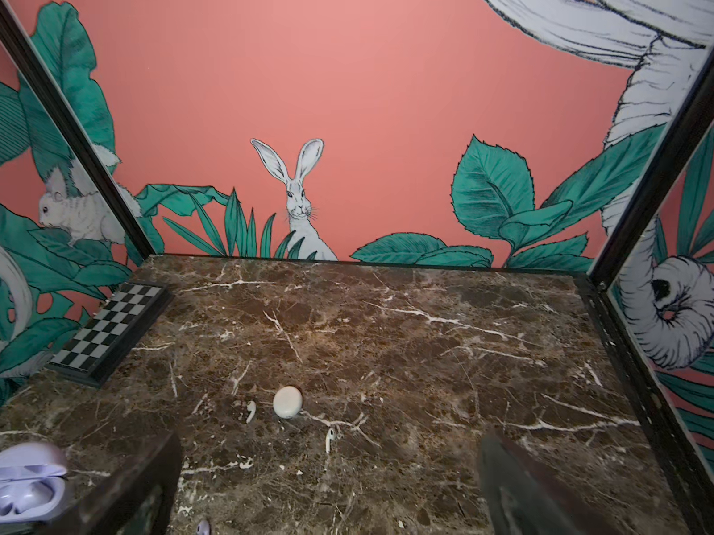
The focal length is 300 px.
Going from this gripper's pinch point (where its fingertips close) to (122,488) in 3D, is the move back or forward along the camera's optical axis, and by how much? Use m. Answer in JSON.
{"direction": "back", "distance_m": 0.029}

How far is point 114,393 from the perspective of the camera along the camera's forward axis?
1.765 feet

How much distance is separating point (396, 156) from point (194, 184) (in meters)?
0.515

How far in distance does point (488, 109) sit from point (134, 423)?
820mm

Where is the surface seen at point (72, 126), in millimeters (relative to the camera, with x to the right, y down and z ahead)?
(-697, -324, 677)

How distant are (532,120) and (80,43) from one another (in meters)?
0.895

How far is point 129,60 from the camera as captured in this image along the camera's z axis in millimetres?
590

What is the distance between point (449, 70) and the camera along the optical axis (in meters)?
0.539

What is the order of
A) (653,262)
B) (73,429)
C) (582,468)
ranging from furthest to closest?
(653,262)
(73,429)
(582,468)

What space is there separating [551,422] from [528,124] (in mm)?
461

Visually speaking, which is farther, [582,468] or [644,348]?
[644,348]

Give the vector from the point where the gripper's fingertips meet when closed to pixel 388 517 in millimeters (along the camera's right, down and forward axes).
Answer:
(50, 252, 295)

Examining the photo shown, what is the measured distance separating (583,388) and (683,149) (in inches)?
15.24

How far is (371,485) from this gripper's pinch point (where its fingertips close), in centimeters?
39.8

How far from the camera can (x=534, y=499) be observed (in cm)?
7.0

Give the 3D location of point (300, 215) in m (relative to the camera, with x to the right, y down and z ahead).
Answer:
(-0.148, -0.122, 0.754)

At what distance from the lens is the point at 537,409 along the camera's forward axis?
48.2cm

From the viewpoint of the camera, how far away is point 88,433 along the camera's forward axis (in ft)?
1.580

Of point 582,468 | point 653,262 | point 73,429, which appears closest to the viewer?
point 582,468

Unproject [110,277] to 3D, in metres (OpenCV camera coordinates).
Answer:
(-0.714, 0.027, 0.796)

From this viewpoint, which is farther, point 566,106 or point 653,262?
point 653,262

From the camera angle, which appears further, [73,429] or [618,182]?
[618,182]

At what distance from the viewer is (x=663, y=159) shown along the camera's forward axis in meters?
0.554

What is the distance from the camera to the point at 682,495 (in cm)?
40.2

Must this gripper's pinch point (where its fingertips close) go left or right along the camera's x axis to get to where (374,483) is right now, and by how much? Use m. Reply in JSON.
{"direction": "right", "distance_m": 0.033}

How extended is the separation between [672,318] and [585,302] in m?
0.114

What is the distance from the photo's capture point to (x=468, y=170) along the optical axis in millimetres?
633
